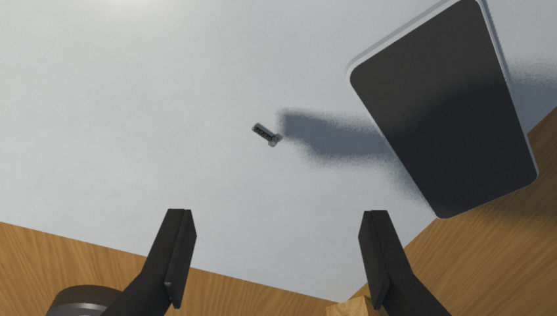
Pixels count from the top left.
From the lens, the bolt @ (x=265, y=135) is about 214 millimeters away.
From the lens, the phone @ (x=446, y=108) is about 200 millimeters away.
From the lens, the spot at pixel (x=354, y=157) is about 232 millimeters away.
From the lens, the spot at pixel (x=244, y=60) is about 189 millimeters away.
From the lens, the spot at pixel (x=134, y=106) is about 206 millimeters away.
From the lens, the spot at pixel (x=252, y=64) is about 190 millimeters away.
